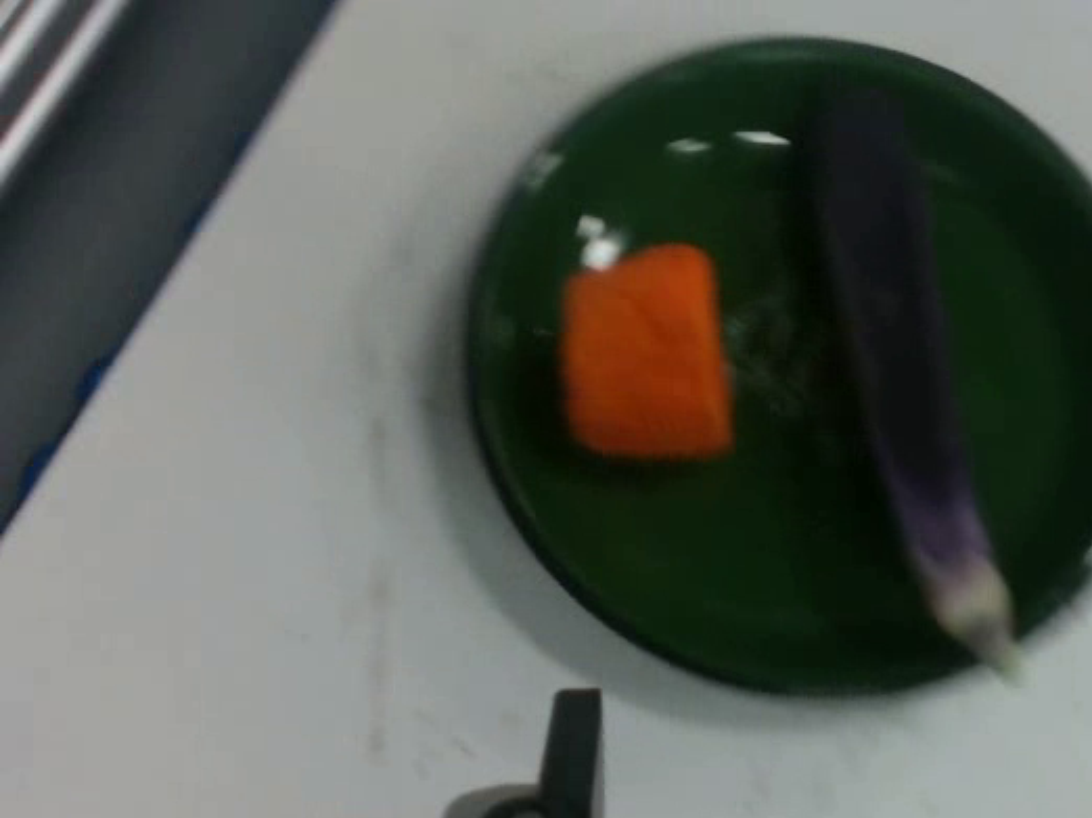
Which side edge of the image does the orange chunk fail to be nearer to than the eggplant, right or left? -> Right
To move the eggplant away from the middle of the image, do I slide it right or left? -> Right
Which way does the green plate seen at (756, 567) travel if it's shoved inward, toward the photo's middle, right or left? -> Left
